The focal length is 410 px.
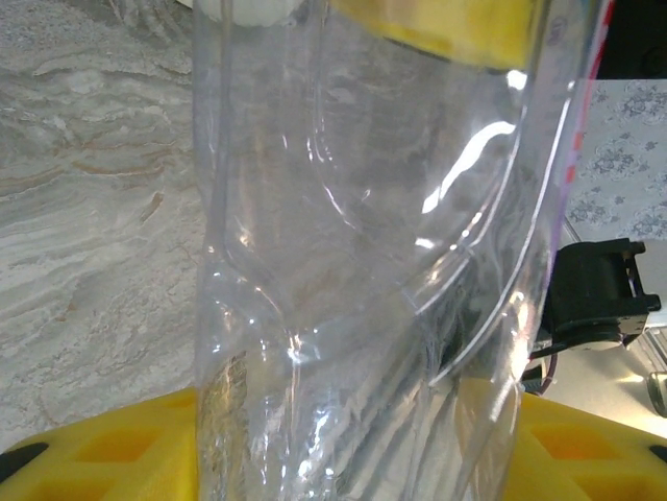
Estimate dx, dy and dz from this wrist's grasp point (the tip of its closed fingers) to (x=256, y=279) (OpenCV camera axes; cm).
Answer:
(-5.9, -1.5, 19.7)

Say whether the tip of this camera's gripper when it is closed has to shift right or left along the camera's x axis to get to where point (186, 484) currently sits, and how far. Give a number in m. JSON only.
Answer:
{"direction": "left", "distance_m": 0.026}

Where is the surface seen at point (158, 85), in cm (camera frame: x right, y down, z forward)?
(-13.0, -12.0, 29.4)

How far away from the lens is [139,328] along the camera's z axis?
237 mm

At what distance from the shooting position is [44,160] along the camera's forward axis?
23.4cm

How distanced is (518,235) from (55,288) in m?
0.29

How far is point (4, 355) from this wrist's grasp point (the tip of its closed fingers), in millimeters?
195

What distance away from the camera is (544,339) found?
1.257 feet

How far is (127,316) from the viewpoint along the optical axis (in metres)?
0.23

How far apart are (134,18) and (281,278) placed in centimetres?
22.1

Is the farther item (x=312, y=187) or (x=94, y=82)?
(x=312, y=187)

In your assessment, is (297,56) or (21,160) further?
(297,56)

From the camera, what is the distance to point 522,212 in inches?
11.13

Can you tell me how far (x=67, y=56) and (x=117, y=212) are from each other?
0.11 metres

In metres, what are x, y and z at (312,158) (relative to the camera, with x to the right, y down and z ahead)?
(-0.022, -0.077, 0.339)

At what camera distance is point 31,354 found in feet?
0.67

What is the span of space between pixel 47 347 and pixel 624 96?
677 mm

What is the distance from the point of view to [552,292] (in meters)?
0.36

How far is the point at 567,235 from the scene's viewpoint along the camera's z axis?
64.2 cm

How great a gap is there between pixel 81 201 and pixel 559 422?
0.26 meters

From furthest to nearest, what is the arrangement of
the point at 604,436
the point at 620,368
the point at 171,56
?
the point at 620,368 → the point at 171,56 → the point at 604,436

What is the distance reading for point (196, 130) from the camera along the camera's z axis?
0.996 feet

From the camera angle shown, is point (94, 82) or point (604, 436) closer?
point (604, 436)

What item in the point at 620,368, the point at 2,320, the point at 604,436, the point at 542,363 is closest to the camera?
the point at 604,436

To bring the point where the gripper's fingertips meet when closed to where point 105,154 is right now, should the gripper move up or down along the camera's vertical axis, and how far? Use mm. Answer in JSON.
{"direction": "up", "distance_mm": 96}

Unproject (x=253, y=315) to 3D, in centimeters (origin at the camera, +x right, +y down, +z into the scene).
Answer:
(-5.7, 4.3, 27.6)

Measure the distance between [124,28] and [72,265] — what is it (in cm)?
18.0
